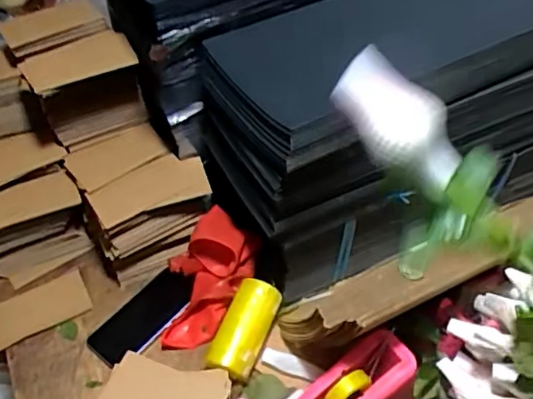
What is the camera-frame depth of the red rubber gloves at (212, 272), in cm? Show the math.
Opposite edges: (240, 228), (162, 347)
Real span across the view ≈ 20.0 cm
Span in pixels = √((240 − 162)² + (347 − 228)²) = 142 px
Focal length ≈ 570 px
Depth = focal length × real span / span in pixels = 570 × 20.0 / 142 = 80.3 cm
